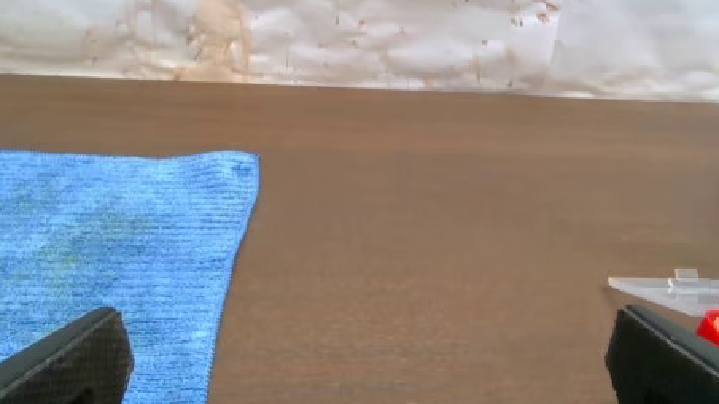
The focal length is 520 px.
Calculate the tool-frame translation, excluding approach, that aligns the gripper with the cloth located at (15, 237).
Left: 25.4 cm, then down: 14.2 cm.

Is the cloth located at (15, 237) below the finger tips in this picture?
No.

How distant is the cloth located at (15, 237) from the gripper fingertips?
Approximately 35.7 cm.

